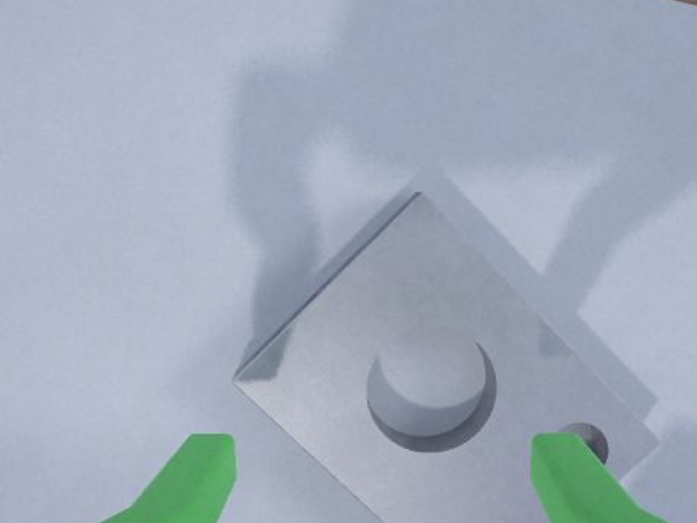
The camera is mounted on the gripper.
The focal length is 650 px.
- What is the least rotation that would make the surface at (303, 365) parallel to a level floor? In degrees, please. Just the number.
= 0
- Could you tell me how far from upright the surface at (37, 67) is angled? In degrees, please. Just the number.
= 90
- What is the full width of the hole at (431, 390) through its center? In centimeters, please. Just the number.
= 3.3
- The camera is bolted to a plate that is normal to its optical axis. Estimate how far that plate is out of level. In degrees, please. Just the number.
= 6
